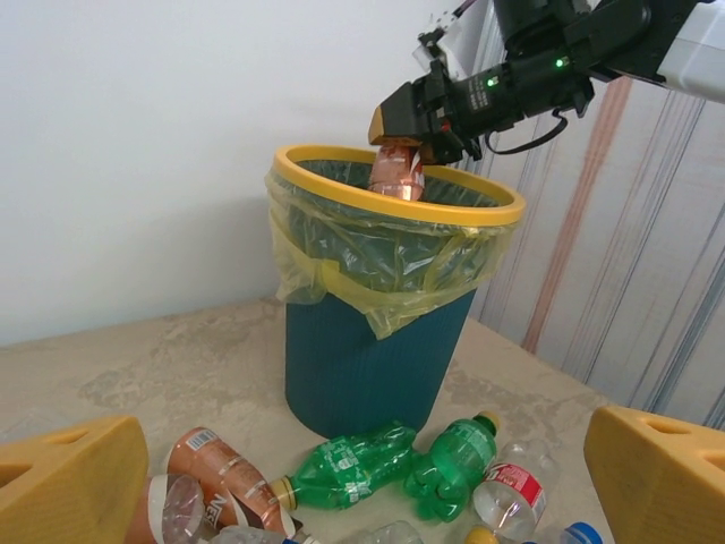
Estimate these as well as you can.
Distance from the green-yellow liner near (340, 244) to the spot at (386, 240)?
Straight line: 1.7 inches.
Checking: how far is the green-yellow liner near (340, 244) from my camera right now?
That's 15.5 inches.
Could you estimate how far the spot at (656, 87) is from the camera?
Its depth is about 25.5 inches.
